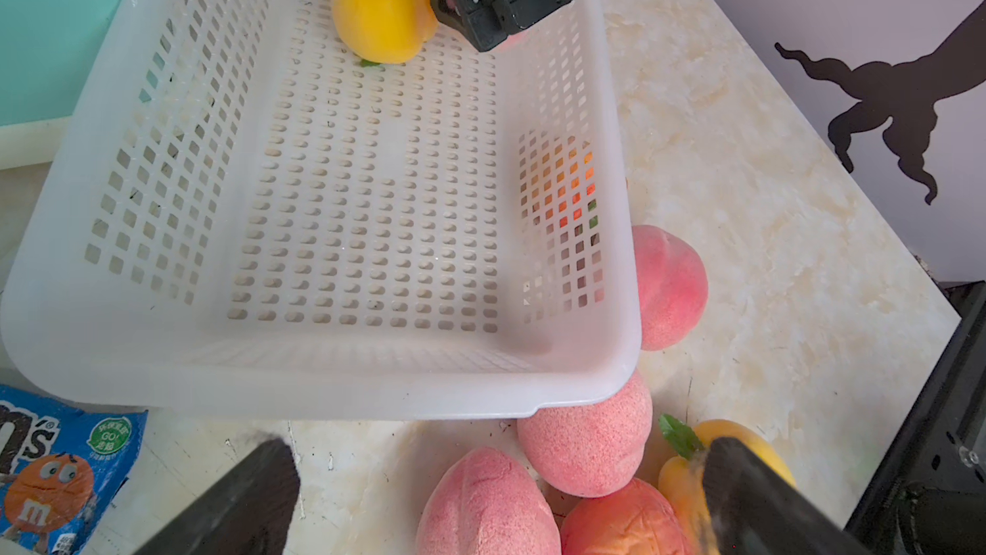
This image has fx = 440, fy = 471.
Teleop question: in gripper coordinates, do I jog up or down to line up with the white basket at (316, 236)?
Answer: down
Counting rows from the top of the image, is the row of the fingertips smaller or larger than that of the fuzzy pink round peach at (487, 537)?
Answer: smaller
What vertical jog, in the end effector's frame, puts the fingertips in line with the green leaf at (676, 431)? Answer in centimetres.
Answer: 17.1 down
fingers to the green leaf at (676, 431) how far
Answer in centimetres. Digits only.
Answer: 25.6
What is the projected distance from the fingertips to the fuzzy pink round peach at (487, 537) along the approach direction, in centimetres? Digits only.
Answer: 5.8
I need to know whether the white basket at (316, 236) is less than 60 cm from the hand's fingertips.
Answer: yes
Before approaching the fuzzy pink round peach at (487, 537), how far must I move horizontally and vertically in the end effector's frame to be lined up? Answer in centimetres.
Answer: 0.3 to the left / 12.9 down
